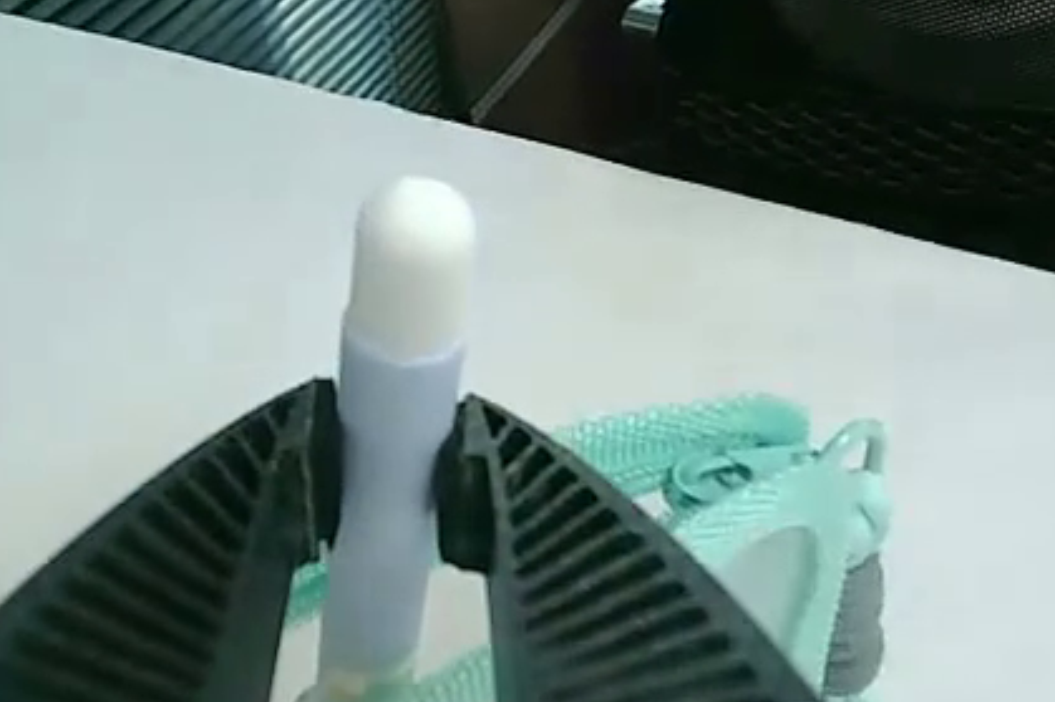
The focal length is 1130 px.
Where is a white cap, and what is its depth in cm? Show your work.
Position in the image: (414, 230)
Opposite edges: (399, 361), (424, 179)
Size in the image = √((424 − 399)² + (361 − 179)²) = 184 px
Physical size ≈ 2.2 cm
Depth = focal length × physical size ÷ size in the image = 1130 × 2.2 ÷ 184 = 13.5 cm
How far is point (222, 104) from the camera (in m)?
0.554
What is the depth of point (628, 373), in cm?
41.8
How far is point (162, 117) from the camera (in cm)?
55.2
